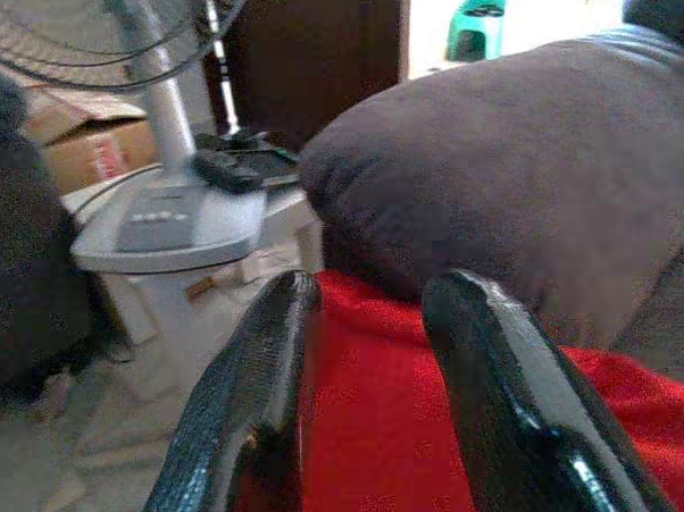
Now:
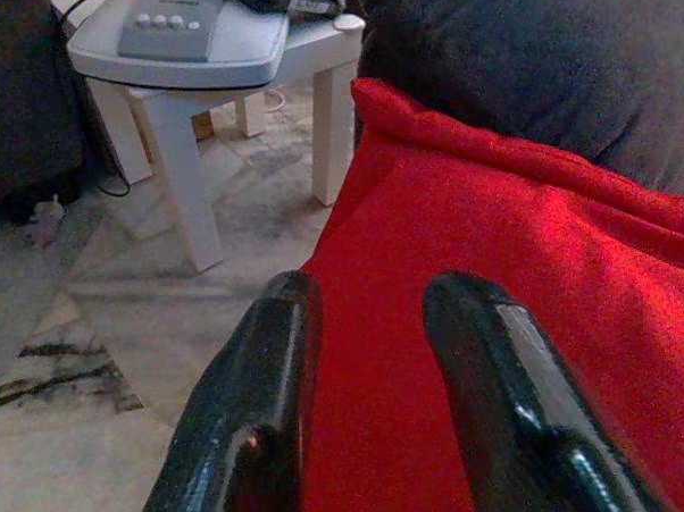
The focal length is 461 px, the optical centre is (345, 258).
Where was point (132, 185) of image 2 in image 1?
[138, 346]
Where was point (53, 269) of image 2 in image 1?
[62, 443]
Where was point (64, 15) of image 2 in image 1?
[74, 213]
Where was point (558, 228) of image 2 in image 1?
hidden
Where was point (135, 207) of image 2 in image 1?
[138, 371]
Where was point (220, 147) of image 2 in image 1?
[220, 297]
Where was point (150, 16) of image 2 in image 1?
[142, 215]
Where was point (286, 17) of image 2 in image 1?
[263, 192]
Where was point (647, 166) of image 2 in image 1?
[565, 327]
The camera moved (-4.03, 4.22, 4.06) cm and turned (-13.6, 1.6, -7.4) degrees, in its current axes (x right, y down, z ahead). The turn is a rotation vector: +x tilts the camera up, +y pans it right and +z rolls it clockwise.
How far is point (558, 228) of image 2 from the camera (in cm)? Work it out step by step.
Same point in image 1: hidden, so can't triangulate
Depth by eye ≈ 22.3 cm
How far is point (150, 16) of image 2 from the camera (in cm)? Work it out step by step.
Same point in image 1: (142, 215)
Lens distortion: small
Without the rotation = (142, 215) rotated by (13.6, -1.6, 7.4) degrees = (129, 69)
Shift in y = 69 − 16 = 53 px
Pixels from centre = 69 − 258 = -189 px
Depth = (focal length × move down − pixels from centre × move ahead) ÷ shift = (461 × 4.22 − (-189) × 4.06) ÷ 53 = (1945.42 − (-767.34)) ÷ 53 = 2712.76 ÷ 53 = 51.2 cm
